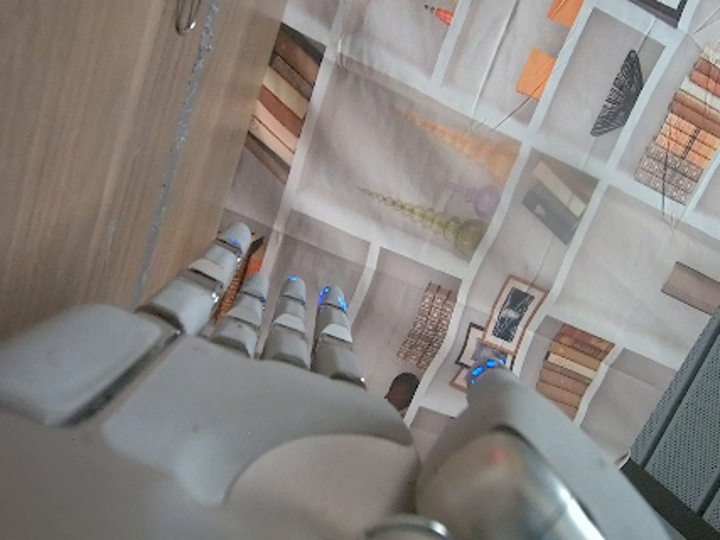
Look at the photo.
What's the depth of the point at 678,213 in this frame in m? 0.622 m
Say the depth of the point at 199,194. Give it in m. 0.372 m
is the camera less than 0.3 m away from the point at 366,238
(yes/no) no
